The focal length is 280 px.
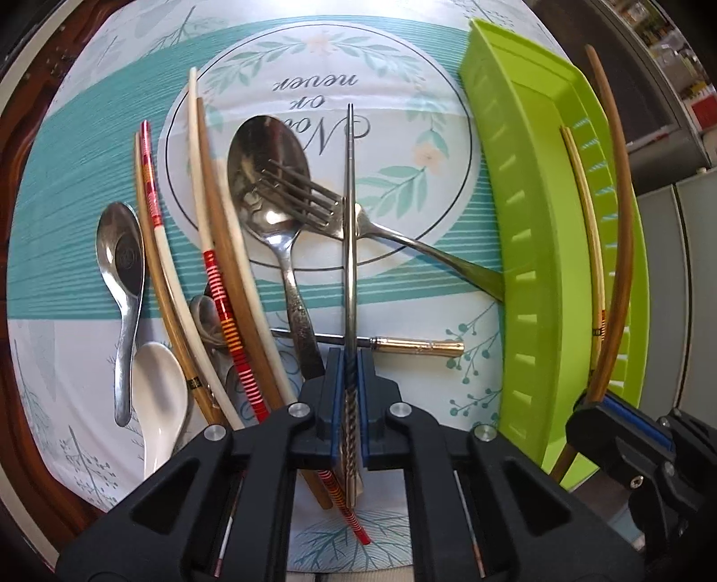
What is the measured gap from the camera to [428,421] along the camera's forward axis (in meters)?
0.073

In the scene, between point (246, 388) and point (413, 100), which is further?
point (413, 100)

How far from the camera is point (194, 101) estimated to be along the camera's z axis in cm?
12.9

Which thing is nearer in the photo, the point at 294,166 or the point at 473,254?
the point at 294,166

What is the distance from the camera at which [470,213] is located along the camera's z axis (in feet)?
0.462

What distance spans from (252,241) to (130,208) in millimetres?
80

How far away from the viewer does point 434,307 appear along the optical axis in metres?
0.135

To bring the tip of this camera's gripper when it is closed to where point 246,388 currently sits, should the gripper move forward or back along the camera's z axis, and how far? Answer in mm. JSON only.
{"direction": "back", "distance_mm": 25}

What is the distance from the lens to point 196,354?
10.9 cm

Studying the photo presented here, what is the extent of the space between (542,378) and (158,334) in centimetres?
19.4

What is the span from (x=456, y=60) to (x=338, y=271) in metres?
0.190

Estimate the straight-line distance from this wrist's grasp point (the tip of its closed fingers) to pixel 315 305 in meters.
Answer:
0.029

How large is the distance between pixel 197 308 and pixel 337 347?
71mm

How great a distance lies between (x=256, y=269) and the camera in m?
0.129

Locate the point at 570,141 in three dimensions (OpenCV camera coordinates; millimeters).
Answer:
(176, -112, 147)

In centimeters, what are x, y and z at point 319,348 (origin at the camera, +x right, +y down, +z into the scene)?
(-1.5, 3.2, 12.8)

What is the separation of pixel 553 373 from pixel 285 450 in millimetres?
108

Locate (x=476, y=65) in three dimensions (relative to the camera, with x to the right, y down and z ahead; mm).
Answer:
(79, -138, 122)

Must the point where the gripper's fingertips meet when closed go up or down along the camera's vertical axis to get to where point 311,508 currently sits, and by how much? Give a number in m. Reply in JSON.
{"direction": "down", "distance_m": 0.100}

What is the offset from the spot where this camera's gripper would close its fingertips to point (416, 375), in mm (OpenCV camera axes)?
(33, 13, 2)

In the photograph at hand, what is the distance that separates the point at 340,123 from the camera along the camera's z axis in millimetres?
138

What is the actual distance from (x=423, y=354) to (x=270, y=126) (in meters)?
0.132

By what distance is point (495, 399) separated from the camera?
0.443 ft

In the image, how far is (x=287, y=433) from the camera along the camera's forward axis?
7.0 cm
